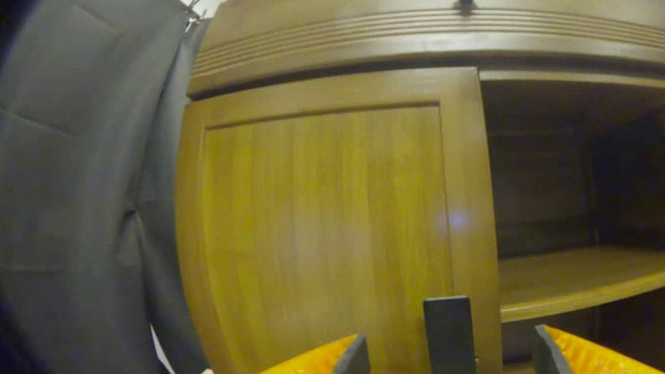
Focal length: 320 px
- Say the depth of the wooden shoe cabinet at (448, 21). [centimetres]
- That's 23.9 centimetres.
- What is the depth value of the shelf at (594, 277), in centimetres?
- About 22.6 centimetres from the camera.
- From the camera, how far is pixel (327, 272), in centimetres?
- Looks like 24.6 centimetres.
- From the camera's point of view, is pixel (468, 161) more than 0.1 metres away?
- yep
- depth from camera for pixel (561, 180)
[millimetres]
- About 487 millimetres.
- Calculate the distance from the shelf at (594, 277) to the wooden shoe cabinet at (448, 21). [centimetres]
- Just about 33.0 centimetres.
